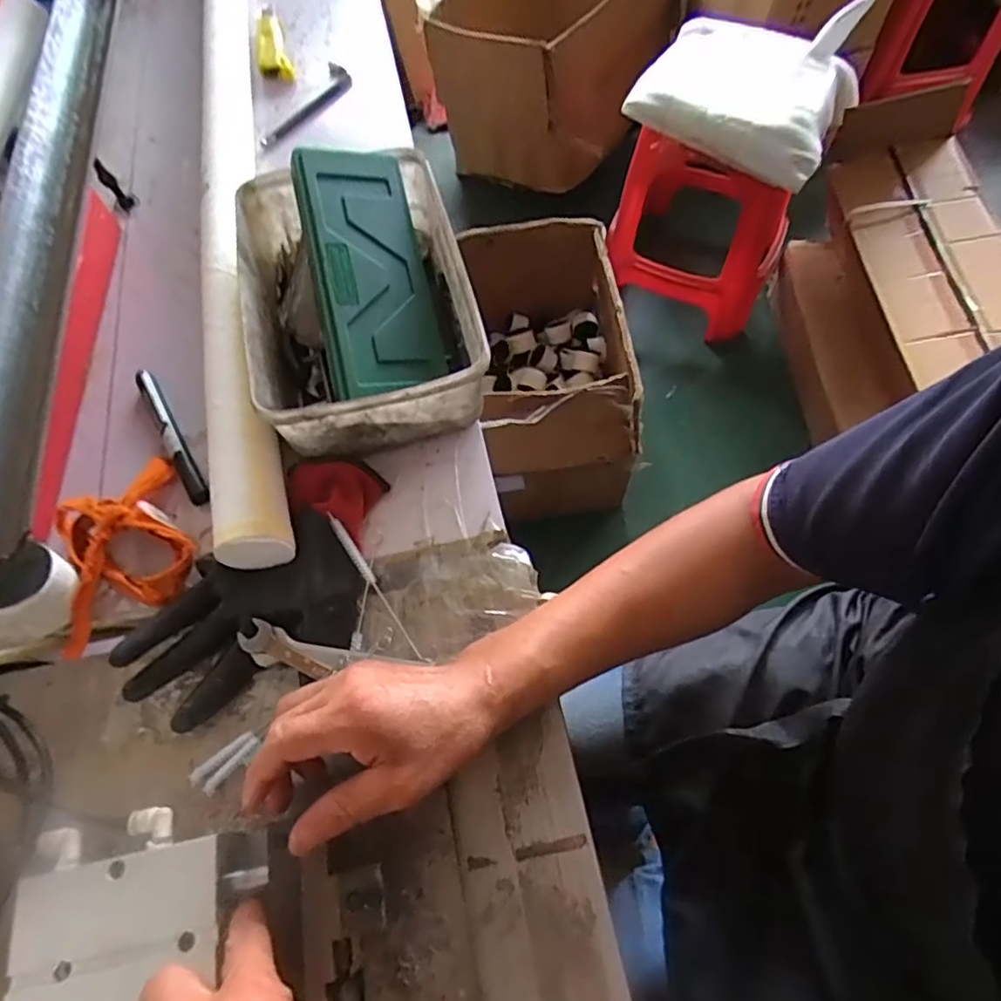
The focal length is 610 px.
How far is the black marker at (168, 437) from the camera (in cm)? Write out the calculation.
Opposite edges: (138, 371), (204, 505)
Actual size across the view ≈ 11.9 cm
Apparent size = sqrt((204 - 138)^2 + (505 - 371)^2) = 149 px
Distance = focal length * actual size / apparent size = 610 * 11.9 / 149 = 48.7 cm
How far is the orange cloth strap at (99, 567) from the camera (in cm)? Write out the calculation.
Opposite edges: (162, 457), (65, 658)
Actual size across the view ≈ 16.1 cm
Apparent size = sqrt((162 - 65)^2 + (658 - 457)^2) = 223 px
Distance = focal length * actual size / apparent size = 610 * 16.1 / 223 = 44.0 cm
